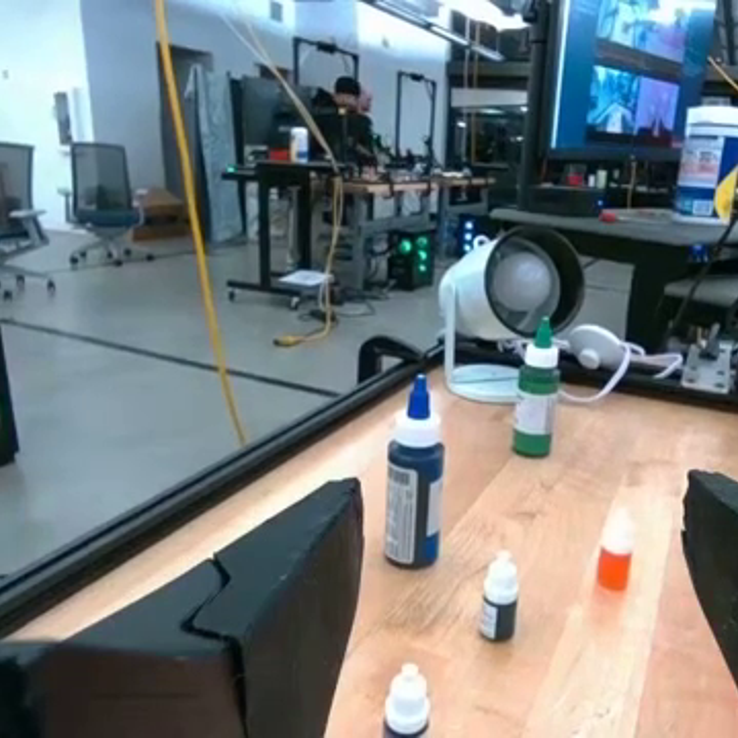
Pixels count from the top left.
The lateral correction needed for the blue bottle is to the left.
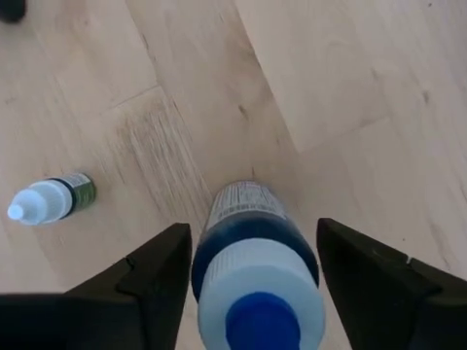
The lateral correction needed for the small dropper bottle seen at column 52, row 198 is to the left.
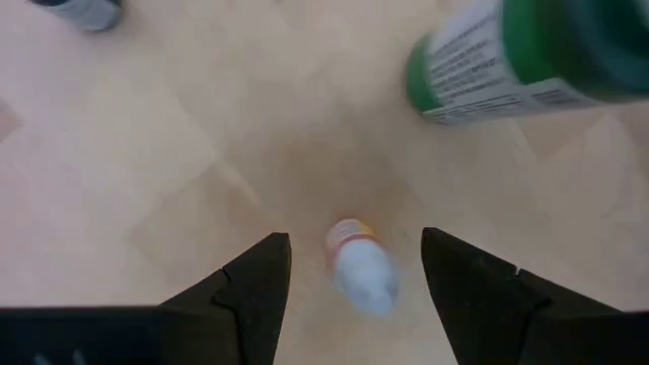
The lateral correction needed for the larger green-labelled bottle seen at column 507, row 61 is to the right.
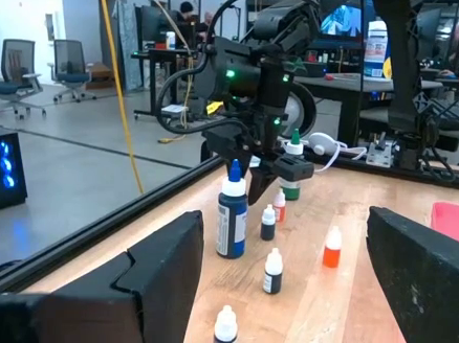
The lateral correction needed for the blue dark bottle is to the left.
